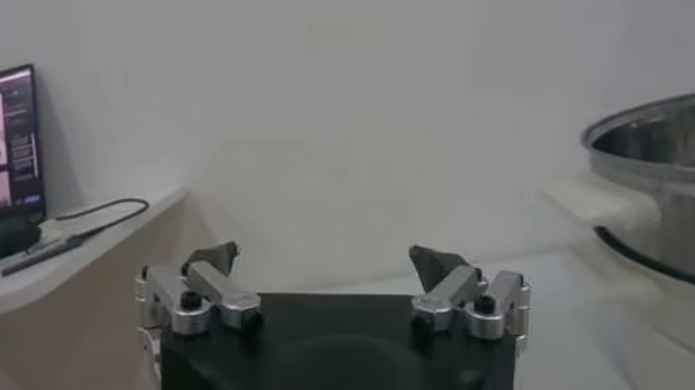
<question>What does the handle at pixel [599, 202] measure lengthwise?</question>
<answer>8.4 cm</answer>
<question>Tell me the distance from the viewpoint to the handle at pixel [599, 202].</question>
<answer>31.4 cm</answer>
